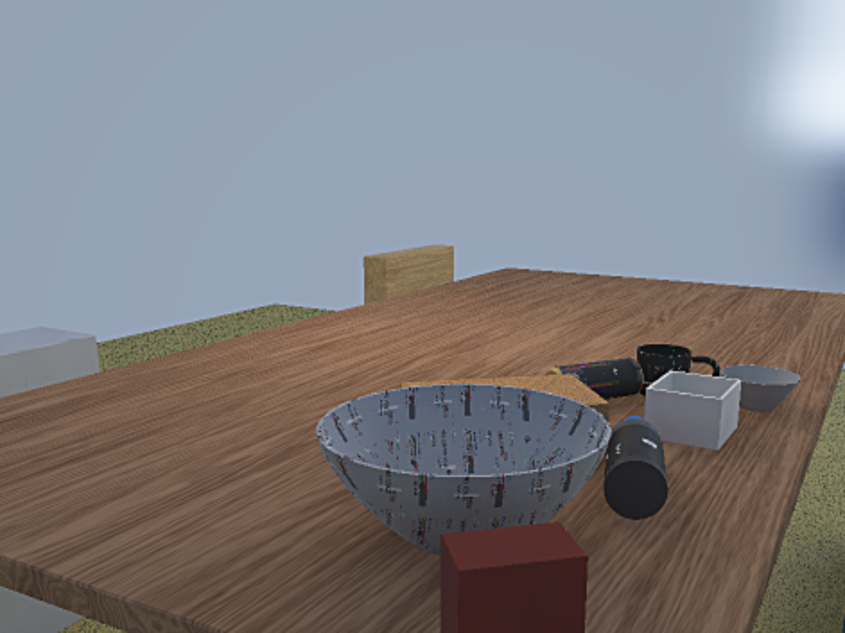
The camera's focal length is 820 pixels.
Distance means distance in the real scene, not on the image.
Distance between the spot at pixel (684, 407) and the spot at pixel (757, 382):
23.9 centimeters
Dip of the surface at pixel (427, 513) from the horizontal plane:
57°
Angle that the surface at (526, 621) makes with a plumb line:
0°
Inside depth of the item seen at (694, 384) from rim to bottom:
5.7 centimeters
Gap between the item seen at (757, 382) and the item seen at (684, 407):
4.8 centimeters
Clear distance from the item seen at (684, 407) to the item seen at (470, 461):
21.2 centimeters
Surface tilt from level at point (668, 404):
90°
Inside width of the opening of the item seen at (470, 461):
24.2 centimeters
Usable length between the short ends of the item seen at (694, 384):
9.1 centimeters
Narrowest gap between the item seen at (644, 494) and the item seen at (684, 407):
5.4 centimeters
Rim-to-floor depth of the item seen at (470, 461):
9.9 centimeters
